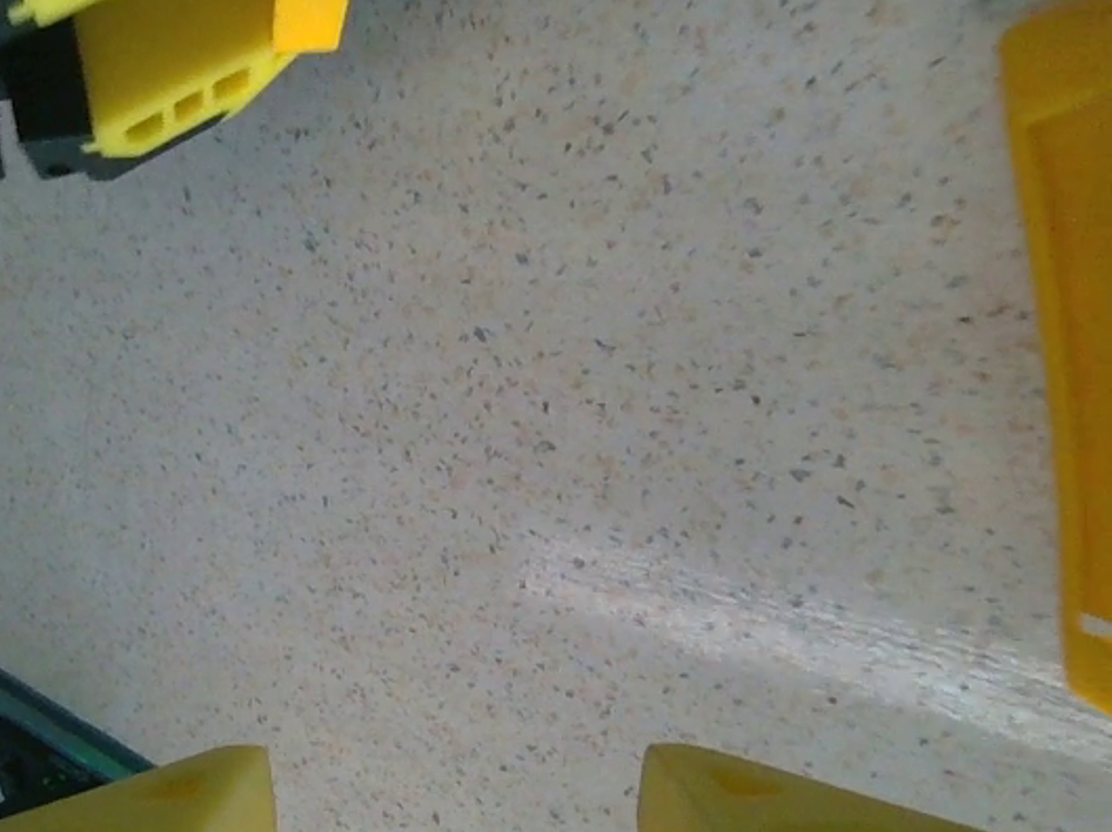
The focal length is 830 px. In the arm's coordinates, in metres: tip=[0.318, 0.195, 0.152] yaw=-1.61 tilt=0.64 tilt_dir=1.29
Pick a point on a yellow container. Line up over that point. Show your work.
Yellow container: pixel (1058, 51)
Going straight down, the gripper lands at: (788, 469)
Offset right in the picture ≈ 0.040 m
Offset up in the picture ≈ 0.089 m
Picture right, in the arm's axes = (cos(yaw), sin(yaw)) = (cos(-1.61), sin(-1.61)) = (-0.039, -0.999)
Picture up, in the arm's axes = (-sin(yaw), cos(yaw)) = (0.999, -0.039)
Move = offset right × picture right + offset up × picture up = 0.040 × (-0.039, -0.999) + 0.089 × (0.999, -0.039) = (0.087, -0.043) m
Target = tip + move = (0.318, 0.195) + (0.087, -0.043) = (0.405, 0.152) m
Distance to move = √(0.087² + (-0.043)²) = 0.097 m
Lined up already (within 0.02 m)? 0.097 ≥ 0.02, so no
